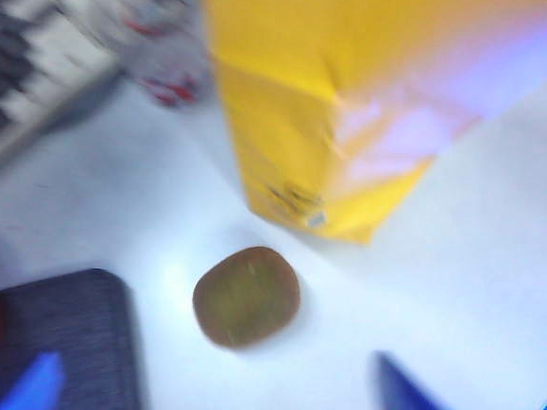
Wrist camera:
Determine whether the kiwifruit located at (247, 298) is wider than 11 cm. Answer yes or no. no
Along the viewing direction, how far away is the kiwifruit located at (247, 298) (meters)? Looks like 0.274 m.
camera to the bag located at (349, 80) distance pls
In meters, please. It's roughly 0.131 m from the lens.
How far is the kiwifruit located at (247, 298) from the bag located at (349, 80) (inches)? It's about 7.1 in.
